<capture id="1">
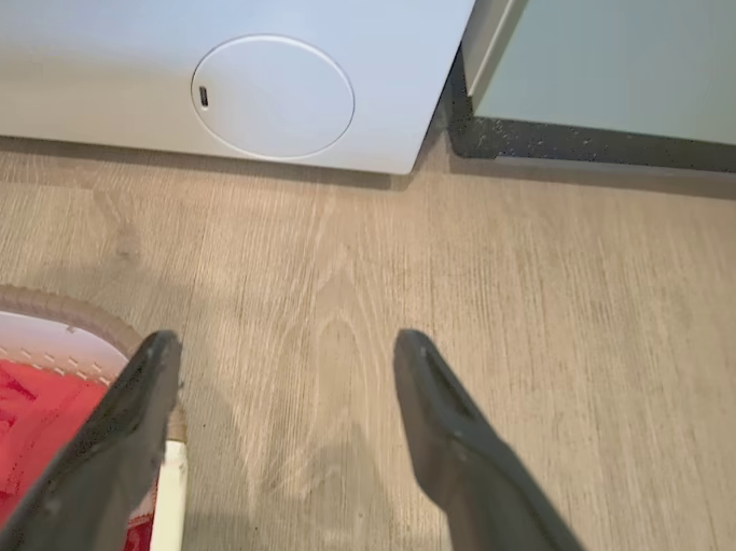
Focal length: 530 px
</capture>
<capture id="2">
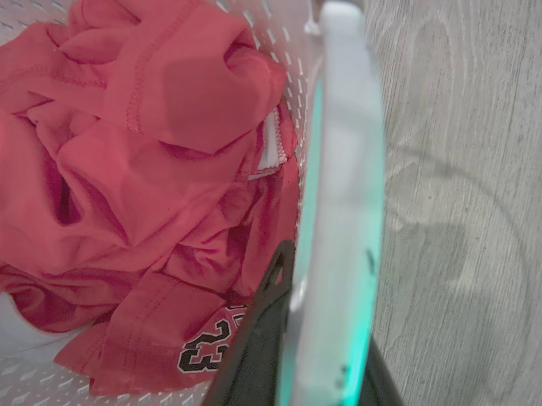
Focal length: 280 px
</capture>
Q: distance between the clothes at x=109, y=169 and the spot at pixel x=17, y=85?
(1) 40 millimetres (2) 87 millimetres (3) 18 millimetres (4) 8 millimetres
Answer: (2) 87 millimetres
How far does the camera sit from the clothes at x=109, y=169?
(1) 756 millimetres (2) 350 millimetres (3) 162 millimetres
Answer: (3) 162 millimetres
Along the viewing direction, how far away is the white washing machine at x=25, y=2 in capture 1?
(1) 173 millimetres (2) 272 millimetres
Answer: (2) 272 millimetres
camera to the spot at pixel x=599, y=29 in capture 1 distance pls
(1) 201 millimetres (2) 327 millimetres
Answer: (2) 327 millimetres
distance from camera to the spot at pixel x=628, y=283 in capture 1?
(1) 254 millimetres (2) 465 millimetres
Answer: (2) 465 millimetres
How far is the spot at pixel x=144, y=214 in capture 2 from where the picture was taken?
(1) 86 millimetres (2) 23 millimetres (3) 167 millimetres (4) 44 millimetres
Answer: (3) 167 millimetres
